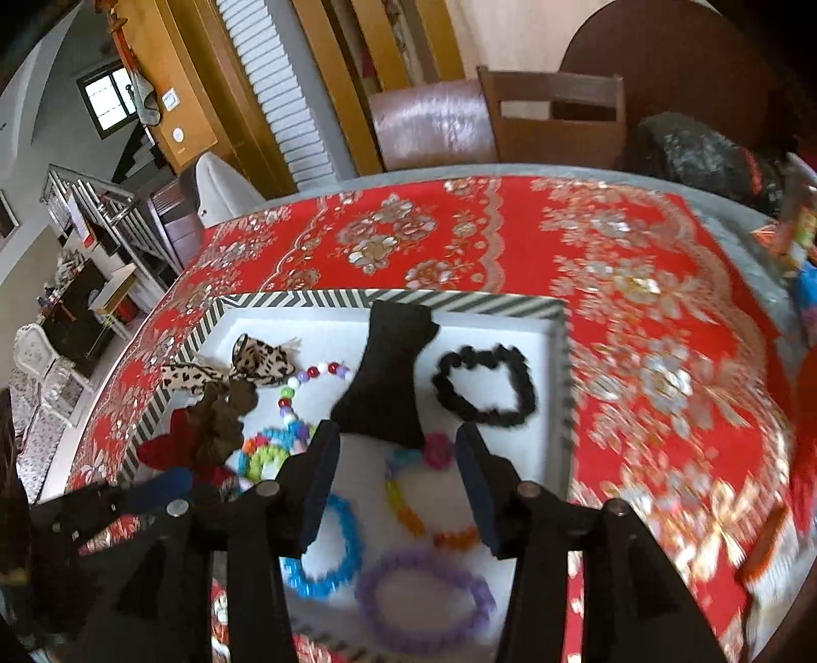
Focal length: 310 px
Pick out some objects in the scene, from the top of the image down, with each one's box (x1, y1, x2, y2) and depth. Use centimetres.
1. wooden chair: [369, 81, 497, 171]; 70.2 cm
2. white plastic chair: [195, 152, 266, 228]; 77.9 cm
3. wooden chair: [146, 164, 204, 267]; 85.5 cm
4. white striped tray: [120, 290, 573, 663]; 27.3 cm
5. leopard print bow: [161, 334, 296, 395]; 23.5 cm
6. black beaded bracelet: [432, 345, 536, 428]; 20.7 cm
7. rainbow beaded bracelet: [278, 362, 354, 423]; 23.8 cm
8. rainbow beaded bracelet: [225, 428, 294, 483]; 20.6 cm
9. rainbow beaded bracelet: [386, 434, 480, 551]; 17.7 cm
10. blue beaded bracelet: [281, 494, 363, 599]; 14.2 cm

